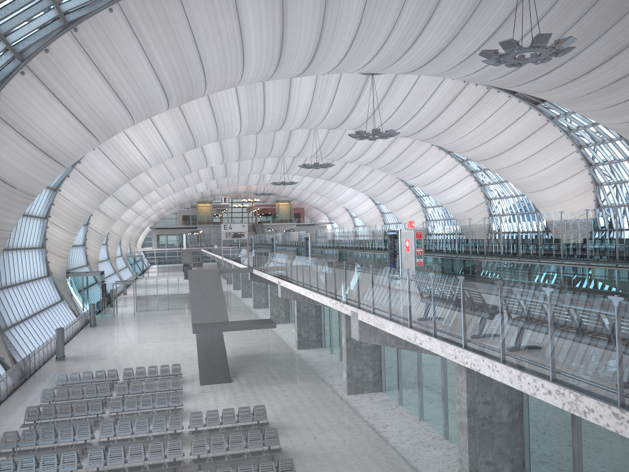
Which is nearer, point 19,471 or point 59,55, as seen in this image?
point 19,471

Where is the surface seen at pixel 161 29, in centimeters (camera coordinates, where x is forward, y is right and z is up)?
(2341, -656, 886)

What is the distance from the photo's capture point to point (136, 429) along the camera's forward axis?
18326mm

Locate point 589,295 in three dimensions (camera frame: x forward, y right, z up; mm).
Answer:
(5498, 2774, -604)

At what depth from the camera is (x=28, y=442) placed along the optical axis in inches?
687

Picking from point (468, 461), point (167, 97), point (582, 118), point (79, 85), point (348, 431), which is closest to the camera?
point (468, 461)

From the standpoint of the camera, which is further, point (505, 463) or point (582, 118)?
point (582, 118)

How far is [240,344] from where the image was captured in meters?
34.4

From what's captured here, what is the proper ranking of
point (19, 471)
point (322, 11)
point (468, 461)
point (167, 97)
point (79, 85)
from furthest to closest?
1. point (167, 97)
2. point (322, 11)
3. point (79, 85)
4. point (19, 471)
5. point (468, 461)

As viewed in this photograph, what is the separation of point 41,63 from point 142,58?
4.14 meters

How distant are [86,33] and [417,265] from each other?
52.6 feet

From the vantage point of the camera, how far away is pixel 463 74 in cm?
3539

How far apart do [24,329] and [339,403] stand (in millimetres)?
21121

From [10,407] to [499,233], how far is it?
67.2 ft

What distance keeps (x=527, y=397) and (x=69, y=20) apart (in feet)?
67.5

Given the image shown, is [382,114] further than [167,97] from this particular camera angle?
Yes

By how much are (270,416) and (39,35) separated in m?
16.8

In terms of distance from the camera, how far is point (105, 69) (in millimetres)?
23751

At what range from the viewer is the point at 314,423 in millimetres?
19536

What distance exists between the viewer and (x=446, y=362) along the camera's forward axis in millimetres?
17794

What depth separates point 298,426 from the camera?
1921 cm

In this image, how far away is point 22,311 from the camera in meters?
33.2

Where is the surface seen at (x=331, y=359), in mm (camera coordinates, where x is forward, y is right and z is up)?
(29850, 926, -6783)
